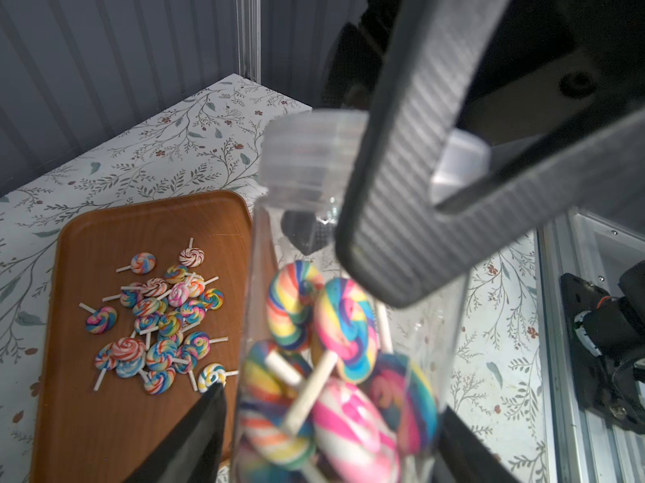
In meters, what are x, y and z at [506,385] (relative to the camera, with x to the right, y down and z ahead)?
(0.215, 0.158, 0.322)

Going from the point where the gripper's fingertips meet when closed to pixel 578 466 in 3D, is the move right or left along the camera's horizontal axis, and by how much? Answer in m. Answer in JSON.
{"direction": "right", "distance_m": 0.270}

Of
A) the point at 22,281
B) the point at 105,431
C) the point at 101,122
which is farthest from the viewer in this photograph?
the point at 101,122

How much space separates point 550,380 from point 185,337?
0.43 metres

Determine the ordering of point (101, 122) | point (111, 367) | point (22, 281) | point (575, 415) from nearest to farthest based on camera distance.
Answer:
point (111, 367) < point (22, 281) < point (575, 415) < point (101, 122)

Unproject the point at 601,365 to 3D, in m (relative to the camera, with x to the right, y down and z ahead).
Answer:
(0.350, 0.146, 0.349)

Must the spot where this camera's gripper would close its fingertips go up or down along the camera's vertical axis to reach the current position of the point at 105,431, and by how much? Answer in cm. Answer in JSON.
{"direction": "down", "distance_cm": 10.3}

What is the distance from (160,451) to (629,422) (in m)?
0.48

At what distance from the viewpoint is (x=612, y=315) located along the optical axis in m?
0.34

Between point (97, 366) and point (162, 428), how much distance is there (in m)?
0.08

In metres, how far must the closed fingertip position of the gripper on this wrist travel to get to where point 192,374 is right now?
0.22

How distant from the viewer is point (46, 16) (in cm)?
32.1

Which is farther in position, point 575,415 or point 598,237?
point 598,237

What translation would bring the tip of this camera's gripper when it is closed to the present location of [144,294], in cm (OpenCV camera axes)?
(-19.2, 0.3, 19.5)

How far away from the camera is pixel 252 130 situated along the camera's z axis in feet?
1.71

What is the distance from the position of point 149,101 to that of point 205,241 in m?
0.32

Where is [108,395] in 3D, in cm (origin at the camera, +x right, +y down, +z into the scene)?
(-19.6, 13.2, 24.4)

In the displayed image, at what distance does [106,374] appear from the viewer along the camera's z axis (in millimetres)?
252

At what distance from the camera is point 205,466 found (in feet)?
0.27

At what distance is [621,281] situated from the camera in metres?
0.33

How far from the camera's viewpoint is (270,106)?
58.3cm

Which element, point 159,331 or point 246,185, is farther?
point 246,185

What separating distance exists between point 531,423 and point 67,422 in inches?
17.93

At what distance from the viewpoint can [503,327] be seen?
1.202ft

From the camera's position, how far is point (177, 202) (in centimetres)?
37.8

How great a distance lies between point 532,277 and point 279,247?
49.9 centimetres

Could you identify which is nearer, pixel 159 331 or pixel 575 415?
pixel 159 331
